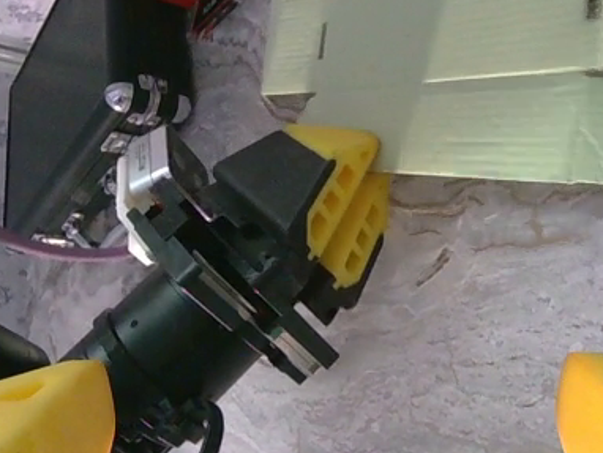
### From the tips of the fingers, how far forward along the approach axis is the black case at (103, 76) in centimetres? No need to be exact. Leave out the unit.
35

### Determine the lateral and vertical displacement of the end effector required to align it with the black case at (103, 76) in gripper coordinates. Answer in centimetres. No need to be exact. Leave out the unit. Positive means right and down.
(-16, 6)

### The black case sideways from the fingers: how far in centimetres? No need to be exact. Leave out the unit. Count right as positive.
-16

